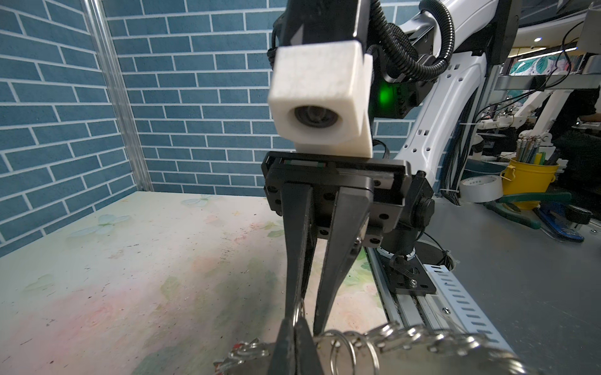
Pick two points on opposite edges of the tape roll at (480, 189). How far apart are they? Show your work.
Actual size ≈ 7.1 cm
Edges: (479, 176), (482, 201)
Size in the image = sqrt((482 - 479)^2 + (201 - 176)^2) = 25 px
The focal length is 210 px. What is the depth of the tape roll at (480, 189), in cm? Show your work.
Distance from the camera = focal length * actual size / size in the image = 210 * 7.1 / 25 = 59.6 cm
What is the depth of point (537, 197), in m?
0.551
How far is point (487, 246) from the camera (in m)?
0.441
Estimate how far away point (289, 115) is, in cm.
7.6
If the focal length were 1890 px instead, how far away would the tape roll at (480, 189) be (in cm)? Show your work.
Distance from the camera = focal length * actual size / size in the image = 1890 * 7.1 / 25 = 536.8 cm
